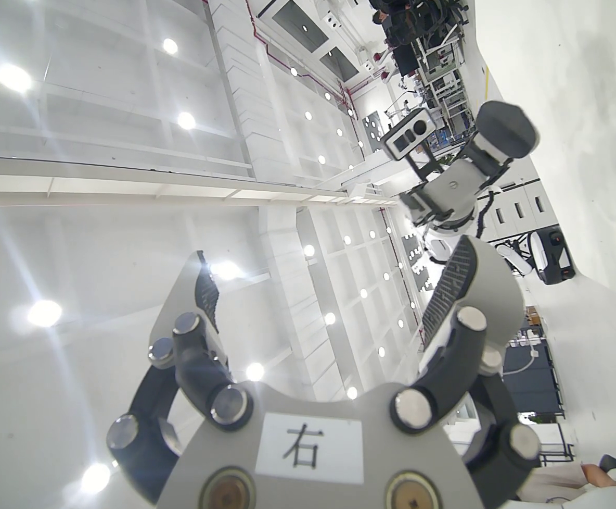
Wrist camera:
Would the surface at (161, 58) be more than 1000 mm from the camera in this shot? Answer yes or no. Yes.
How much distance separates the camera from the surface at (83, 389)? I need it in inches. 83.9
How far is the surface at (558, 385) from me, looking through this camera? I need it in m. 4.039
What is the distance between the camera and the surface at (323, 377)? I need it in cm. 427.3
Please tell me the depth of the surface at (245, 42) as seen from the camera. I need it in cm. 406.0
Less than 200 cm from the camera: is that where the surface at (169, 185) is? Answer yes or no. No.
